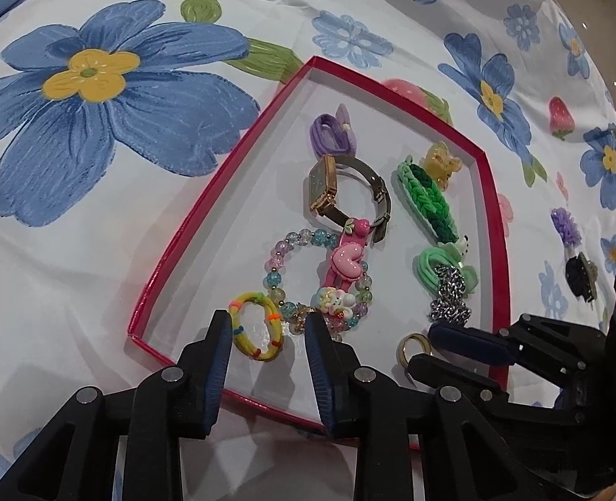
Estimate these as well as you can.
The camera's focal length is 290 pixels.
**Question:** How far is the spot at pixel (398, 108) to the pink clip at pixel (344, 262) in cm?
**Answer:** 20.3 centimetres

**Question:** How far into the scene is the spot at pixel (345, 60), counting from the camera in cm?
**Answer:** 29.5 centimetres

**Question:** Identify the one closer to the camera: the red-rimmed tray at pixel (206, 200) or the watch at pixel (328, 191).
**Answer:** the red-rimmed tray

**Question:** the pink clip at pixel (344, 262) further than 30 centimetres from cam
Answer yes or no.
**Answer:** no

